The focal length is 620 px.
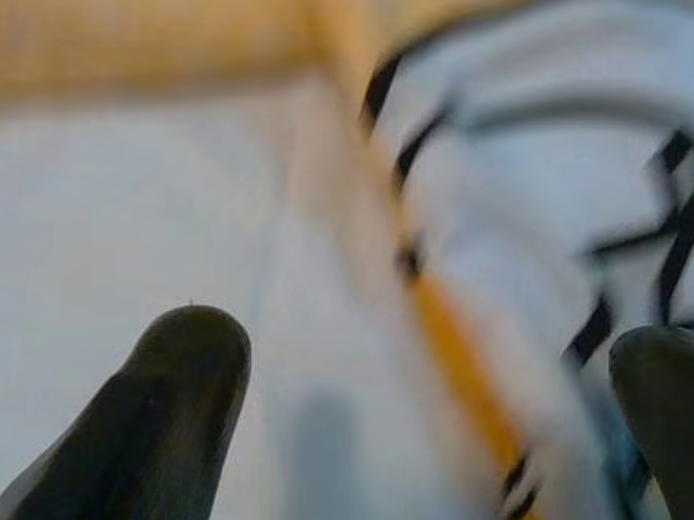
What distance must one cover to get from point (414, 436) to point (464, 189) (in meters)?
0.059

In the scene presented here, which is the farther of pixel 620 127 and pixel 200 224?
pixel 200 224

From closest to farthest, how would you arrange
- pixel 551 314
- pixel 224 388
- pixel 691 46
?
pixel 224 388 < pixel 551 314 < pixel 691 46

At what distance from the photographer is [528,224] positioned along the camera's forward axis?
140mm

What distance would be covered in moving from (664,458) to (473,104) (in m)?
0.095

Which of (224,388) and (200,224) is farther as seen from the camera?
(200,224)

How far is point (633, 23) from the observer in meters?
0.160

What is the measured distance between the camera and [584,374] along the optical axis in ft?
0.415

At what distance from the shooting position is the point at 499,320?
0.132 m

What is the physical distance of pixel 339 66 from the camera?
17.5 centimetres

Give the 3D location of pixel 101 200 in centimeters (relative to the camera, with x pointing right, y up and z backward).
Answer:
(-7.1, 1.7, -18.8)

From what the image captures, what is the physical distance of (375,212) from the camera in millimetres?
172

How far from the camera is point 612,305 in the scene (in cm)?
13.3

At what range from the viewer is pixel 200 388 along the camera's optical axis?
0.081 m

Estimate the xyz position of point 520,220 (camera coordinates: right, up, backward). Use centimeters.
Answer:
(4.0, 0.9, -14.0)

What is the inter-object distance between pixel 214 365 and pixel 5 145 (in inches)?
6.00

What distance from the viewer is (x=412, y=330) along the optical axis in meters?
0.154

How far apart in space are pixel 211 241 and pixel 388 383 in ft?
0.214

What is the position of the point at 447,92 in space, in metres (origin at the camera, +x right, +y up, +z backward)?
(0.025, 0.041, -0.154)

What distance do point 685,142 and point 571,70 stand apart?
33 mm

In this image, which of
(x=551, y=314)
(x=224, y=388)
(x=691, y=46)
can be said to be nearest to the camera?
(x=224, y=388)

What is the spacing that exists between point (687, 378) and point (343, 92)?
0.138 m

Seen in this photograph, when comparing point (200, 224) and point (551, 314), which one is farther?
point (200, 224)
